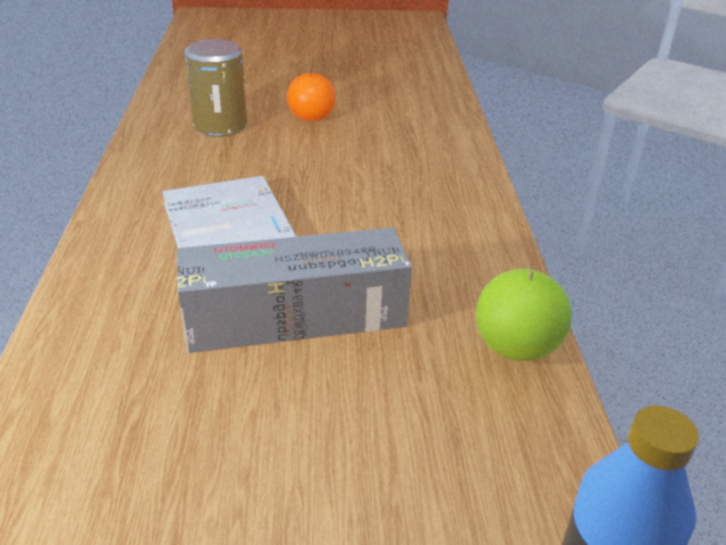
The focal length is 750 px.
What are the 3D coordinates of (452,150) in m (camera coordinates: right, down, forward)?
(0.118, -0.162, 0.995)

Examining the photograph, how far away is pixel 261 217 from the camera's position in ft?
2.687

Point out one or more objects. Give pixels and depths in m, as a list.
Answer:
- box (292, 288): 0.645 m
- can (217, 86): 0.962 m

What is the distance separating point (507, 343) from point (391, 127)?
49.7cm

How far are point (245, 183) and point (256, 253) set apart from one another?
9.10 inches

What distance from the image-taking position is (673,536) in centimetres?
37.1

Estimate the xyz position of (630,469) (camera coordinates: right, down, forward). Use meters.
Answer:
(0.132, 0.097, 0.370)

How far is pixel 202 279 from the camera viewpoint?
63.5 cm

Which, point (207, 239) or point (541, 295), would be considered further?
point (207, 239)

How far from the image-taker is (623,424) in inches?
63.57

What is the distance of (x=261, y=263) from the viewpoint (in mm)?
656

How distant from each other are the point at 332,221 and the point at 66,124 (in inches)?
86.13

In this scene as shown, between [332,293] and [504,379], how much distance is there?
0.167 metres

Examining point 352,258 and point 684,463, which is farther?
point 352,258

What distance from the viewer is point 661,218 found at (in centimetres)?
230.2

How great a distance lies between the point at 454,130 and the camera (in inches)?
41.17

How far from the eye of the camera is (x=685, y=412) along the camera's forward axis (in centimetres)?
164.7

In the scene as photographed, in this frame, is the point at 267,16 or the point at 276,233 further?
the point at 267,16
